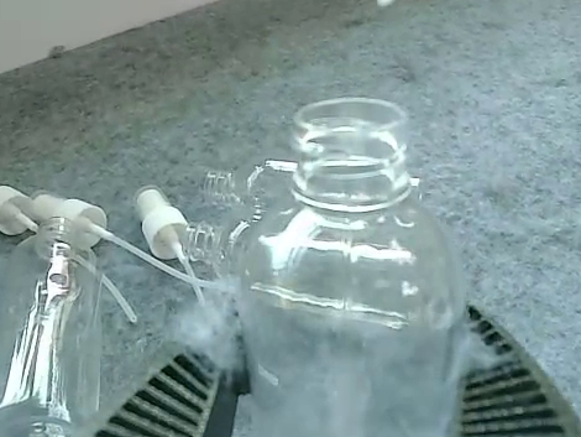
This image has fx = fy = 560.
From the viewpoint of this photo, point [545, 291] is 0.264m away.
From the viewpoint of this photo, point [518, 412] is 0.087m away.
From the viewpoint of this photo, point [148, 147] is 0.359m away.
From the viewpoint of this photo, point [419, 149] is 0.353m away.
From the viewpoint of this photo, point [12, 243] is 0.293m away.
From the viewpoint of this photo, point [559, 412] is 0.085m away.
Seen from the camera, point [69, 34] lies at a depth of 0.467m.
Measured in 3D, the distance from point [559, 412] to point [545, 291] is 0.196m.
